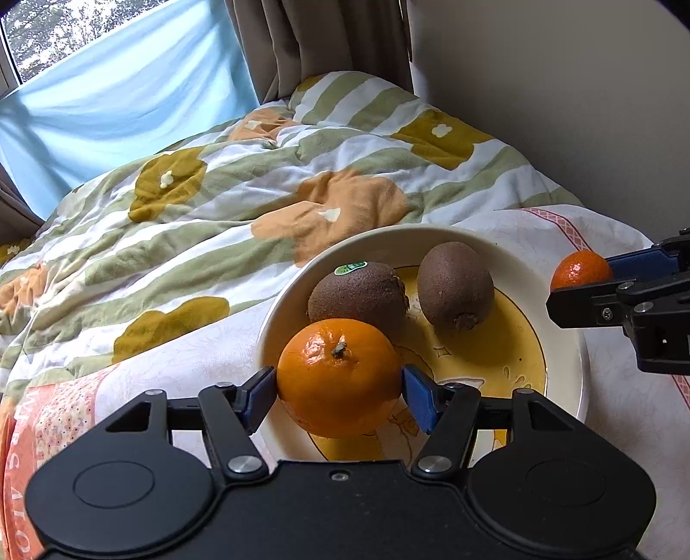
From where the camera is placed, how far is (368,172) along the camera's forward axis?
1.981ft

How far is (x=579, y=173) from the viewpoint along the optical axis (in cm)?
61.6

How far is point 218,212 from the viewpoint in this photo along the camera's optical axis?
62.6 cm

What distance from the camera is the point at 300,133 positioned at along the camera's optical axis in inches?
28.22

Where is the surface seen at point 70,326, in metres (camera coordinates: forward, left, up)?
(0.536, 0.612, -0.063)

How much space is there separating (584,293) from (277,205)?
1.946 feet

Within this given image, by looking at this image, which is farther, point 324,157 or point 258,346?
point 324,157

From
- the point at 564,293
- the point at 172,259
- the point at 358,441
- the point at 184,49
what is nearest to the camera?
the point at 564,293

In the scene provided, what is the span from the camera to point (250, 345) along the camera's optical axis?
22.8 centimetres

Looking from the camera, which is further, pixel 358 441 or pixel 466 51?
pixel 466 51

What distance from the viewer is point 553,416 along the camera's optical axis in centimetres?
7.6

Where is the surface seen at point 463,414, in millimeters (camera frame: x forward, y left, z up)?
(84, -35, -33)

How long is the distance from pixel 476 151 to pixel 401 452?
0.633m

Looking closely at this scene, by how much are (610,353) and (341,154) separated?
622 millimetres

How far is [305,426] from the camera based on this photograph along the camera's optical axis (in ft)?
0.448

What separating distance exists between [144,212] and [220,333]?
2.055 ft

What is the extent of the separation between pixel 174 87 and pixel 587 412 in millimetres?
1456

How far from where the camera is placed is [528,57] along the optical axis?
1.797ft

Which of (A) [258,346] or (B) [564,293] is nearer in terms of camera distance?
(B) [564,293]

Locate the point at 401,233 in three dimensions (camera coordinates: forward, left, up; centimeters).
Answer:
(22.7, -4.4, 4.7)

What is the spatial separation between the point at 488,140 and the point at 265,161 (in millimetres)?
492

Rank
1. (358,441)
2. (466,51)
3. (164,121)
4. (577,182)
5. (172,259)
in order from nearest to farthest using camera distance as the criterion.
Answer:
(358,441)
(172,259)
(577,182)
(466,51)
(164,121)

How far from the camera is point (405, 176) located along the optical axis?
0.591 m
